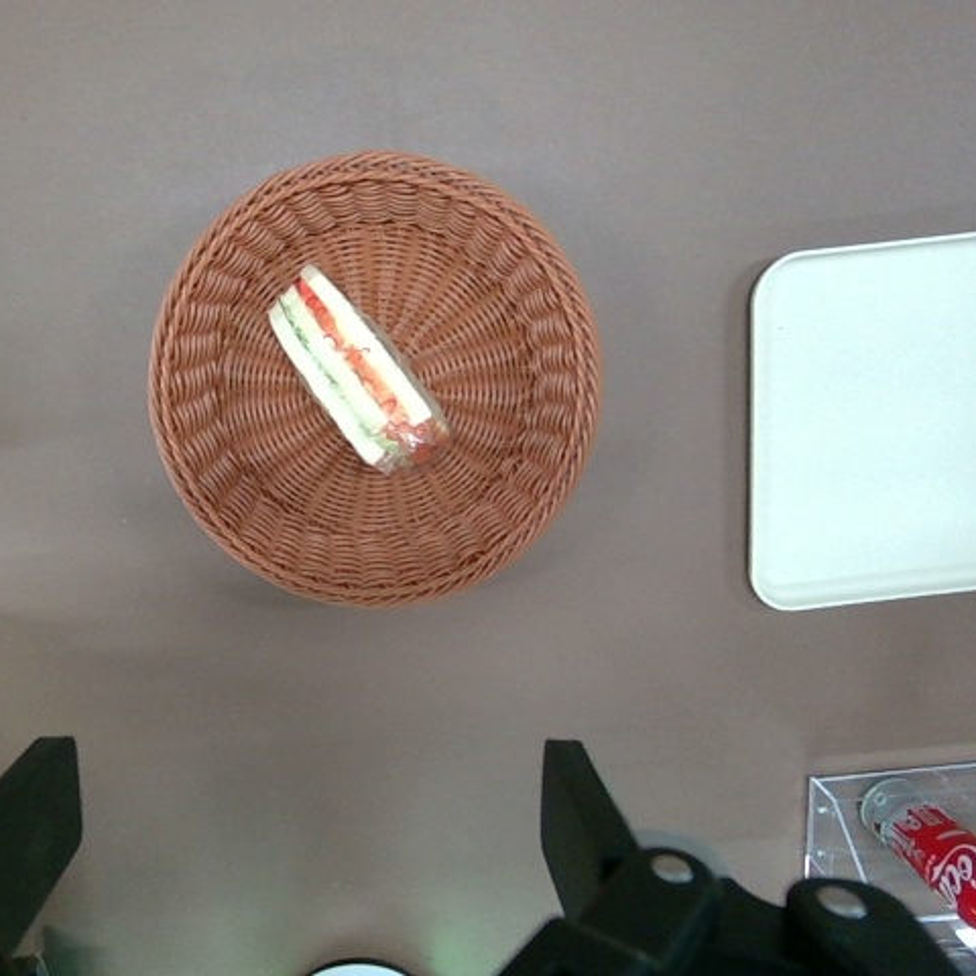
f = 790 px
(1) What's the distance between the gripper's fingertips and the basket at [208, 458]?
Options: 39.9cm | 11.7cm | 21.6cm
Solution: 39.9cm
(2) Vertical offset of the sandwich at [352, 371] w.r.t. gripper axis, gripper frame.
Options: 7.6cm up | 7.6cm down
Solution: 7.6cm up
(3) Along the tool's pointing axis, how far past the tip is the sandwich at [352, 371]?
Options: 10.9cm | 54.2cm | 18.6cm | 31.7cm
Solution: 31.7cm
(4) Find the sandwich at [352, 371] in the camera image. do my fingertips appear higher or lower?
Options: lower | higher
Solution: lower
